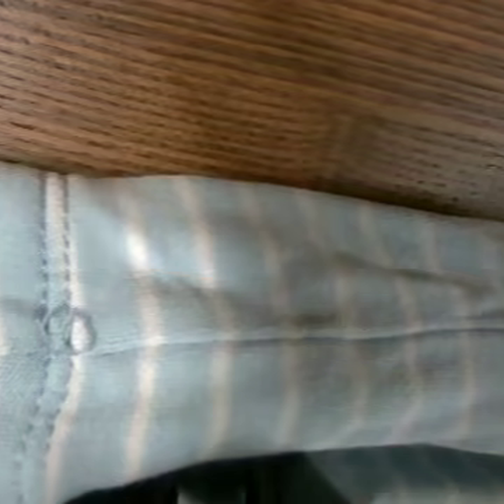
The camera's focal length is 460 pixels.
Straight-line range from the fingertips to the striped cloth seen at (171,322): 1.2 inches.
